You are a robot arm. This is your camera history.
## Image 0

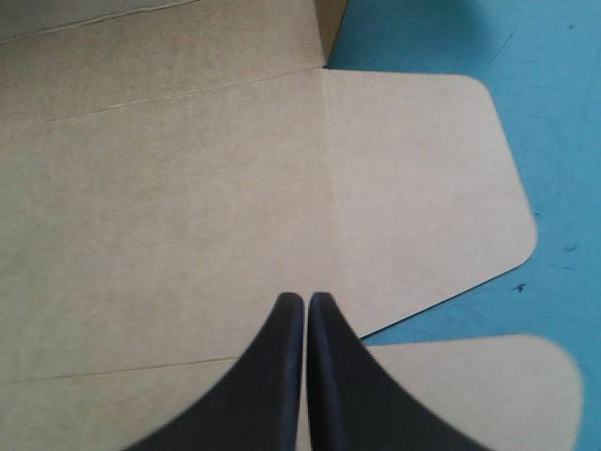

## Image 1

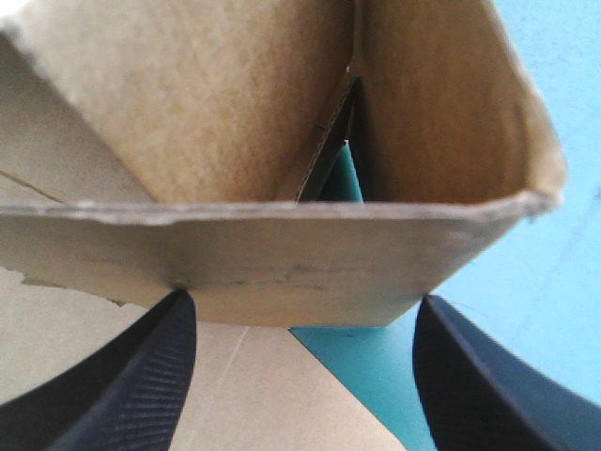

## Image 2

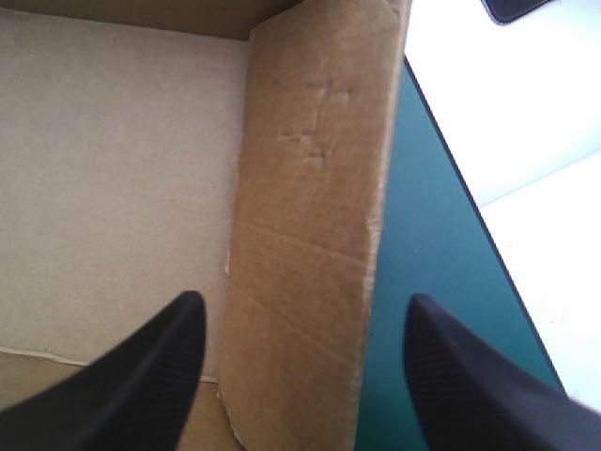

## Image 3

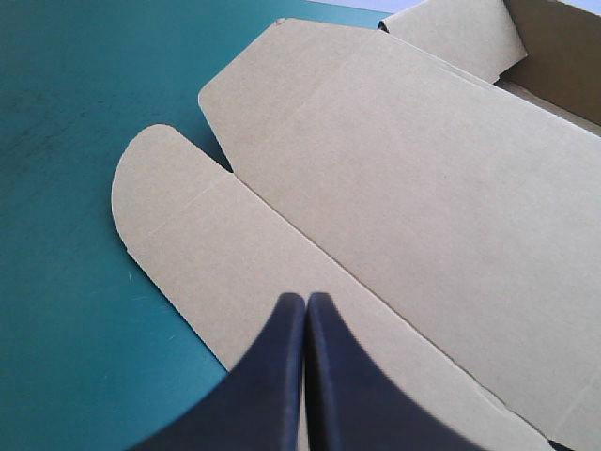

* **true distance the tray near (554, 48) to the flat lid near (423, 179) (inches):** 10.8
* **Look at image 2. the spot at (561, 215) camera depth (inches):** 9.9
